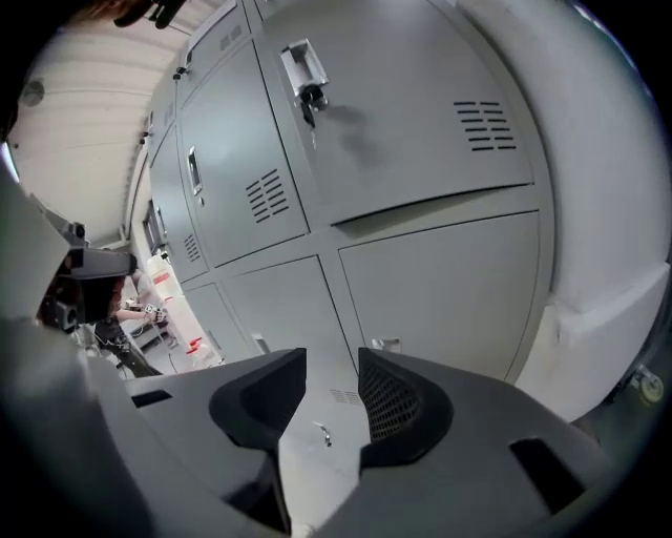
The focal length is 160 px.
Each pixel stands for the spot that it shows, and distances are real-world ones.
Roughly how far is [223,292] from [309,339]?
0.779 ft

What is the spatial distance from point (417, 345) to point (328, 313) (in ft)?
0.491

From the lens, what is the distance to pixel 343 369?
0.290 meters

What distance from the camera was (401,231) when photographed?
0.565 ft

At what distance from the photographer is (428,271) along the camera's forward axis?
0.176 metres

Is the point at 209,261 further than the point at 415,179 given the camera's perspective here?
Yes

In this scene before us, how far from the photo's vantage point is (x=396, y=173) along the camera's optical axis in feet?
0.463

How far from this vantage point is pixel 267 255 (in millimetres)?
248

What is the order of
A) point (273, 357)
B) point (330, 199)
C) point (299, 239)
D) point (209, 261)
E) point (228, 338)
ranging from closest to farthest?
point (273, 357)
point (330, 199)
point (299, 239)
point (209, 261)
point (228, 338)

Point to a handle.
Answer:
(305,67)

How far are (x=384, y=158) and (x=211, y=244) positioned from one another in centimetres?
35.7

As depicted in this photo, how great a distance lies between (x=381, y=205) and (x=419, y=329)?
178 millimetres

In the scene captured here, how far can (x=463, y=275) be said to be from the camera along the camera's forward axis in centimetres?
16.3

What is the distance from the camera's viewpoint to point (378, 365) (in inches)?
3.01

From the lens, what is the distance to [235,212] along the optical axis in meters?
0.240

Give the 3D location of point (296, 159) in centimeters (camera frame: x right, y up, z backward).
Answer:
(-5.0, 14.3, -18.0)

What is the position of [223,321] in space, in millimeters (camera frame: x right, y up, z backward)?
(-317, -149, -386)

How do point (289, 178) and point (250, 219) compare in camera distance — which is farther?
point (250, 219)
